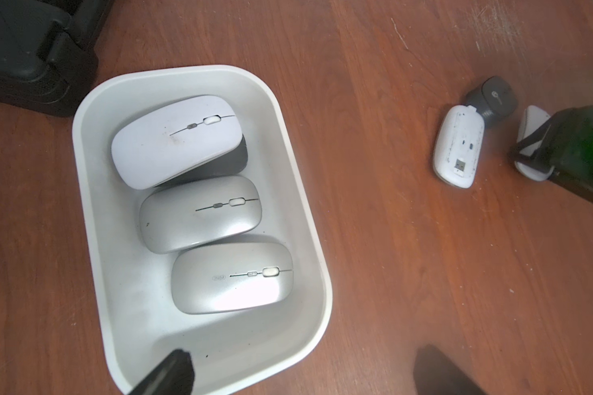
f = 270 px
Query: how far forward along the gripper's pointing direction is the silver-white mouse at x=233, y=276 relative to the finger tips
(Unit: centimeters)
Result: Approximately 12.5 cm.
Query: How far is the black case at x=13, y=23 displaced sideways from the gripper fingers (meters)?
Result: 0.231 m to the left.
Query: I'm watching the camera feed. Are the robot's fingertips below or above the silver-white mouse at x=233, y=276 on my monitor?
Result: Below.
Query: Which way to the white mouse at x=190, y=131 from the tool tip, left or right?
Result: Left.
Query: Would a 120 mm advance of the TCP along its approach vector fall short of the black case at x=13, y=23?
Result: Yes.
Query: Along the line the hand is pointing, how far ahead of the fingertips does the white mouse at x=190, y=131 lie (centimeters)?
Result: Approximately 17.7 cm.
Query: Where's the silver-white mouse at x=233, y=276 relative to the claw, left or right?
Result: Left.
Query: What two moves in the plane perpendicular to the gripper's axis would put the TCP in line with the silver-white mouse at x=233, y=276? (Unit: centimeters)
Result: 6.5 cm to the left, 7.6 cm down.
